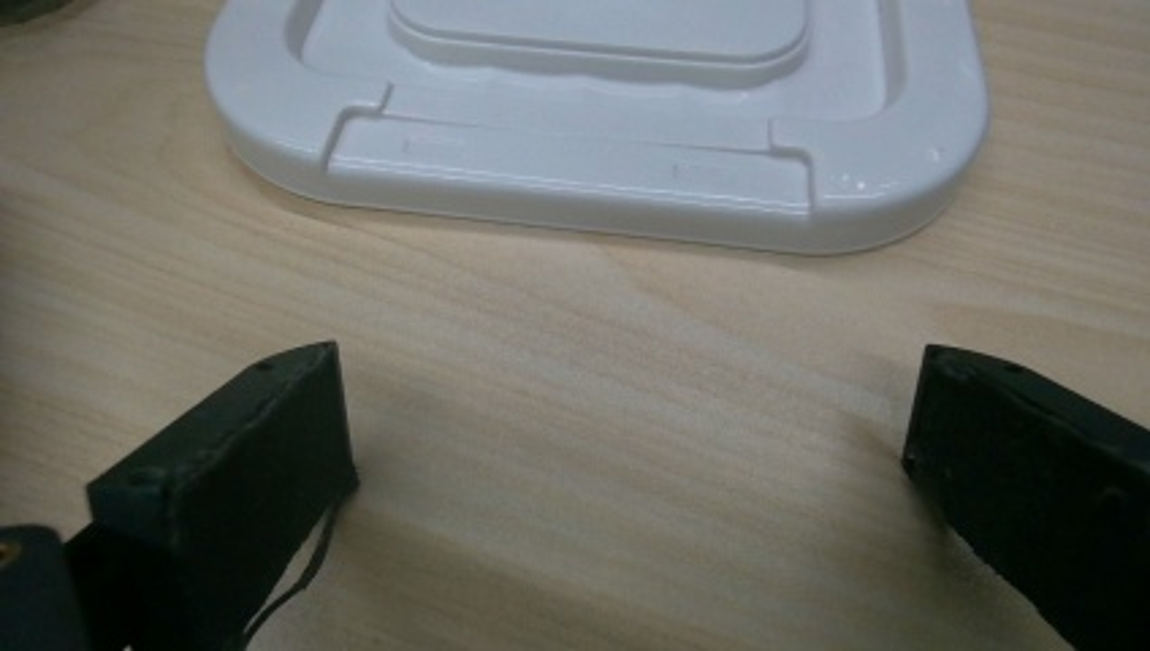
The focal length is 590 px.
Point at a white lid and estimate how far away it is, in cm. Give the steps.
Location: (598, 136)
Opposite edges: (229, 127), (985, 127)
Size in pixels = 985 − 229 = 756 px
True size ≈ 15.0 cm
Depth = focal length × true size ÷ size in pixels = 590 × 15.0 ÷ 756 = 11.7 cm
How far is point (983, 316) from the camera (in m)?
0.111
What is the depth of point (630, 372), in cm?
10.5
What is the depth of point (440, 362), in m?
0.107
